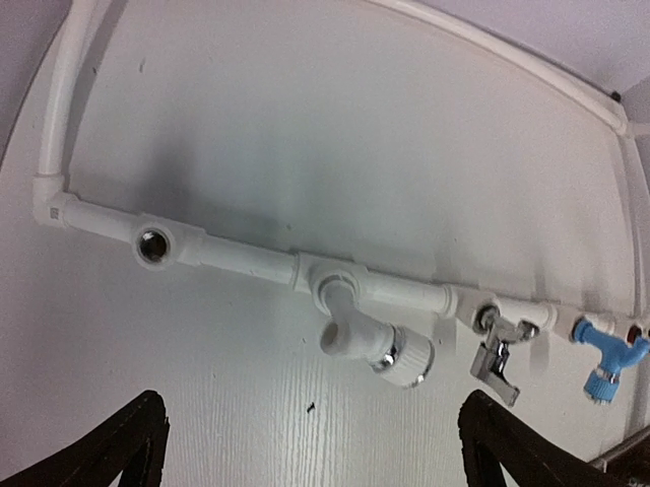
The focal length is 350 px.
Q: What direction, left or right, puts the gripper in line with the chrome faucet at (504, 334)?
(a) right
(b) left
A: a
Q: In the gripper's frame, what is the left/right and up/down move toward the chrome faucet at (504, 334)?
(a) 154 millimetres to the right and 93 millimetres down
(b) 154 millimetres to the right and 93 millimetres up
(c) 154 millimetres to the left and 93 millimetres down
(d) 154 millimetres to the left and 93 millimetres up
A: a
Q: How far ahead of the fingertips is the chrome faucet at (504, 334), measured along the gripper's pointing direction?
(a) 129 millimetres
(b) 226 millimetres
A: a
